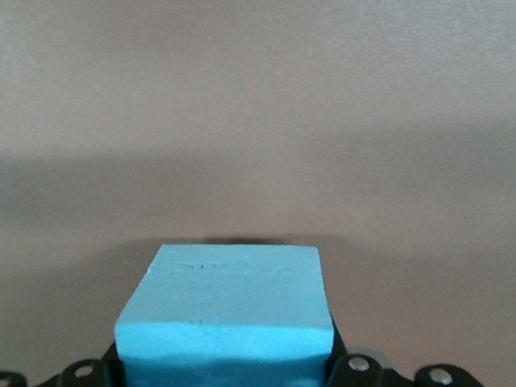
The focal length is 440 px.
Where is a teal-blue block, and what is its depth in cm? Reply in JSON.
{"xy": [222, 330], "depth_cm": 11.4}
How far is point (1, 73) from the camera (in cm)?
18.9
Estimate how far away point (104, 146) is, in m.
0.195
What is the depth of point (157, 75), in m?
0.188
